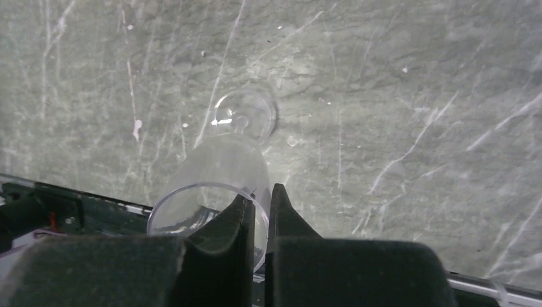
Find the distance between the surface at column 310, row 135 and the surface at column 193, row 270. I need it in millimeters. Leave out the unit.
282

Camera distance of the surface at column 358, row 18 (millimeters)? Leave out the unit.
268

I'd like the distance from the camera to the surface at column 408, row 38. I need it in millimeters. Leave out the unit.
259

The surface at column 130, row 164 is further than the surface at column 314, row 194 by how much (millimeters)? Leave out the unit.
84

